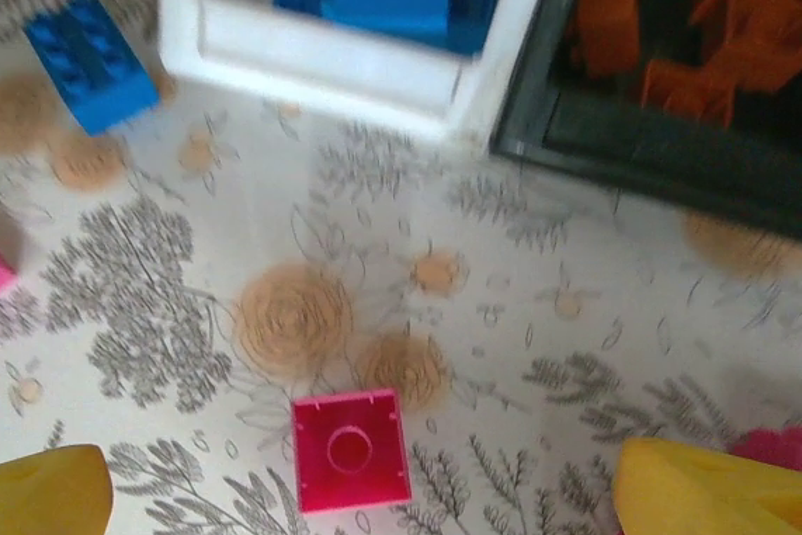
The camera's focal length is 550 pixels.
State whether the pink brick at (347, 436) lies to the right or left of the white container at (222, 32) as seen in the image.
Right
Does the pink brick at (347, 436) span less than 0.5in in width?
No
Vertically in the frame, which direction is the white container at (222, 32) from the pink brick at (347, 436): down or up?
Up
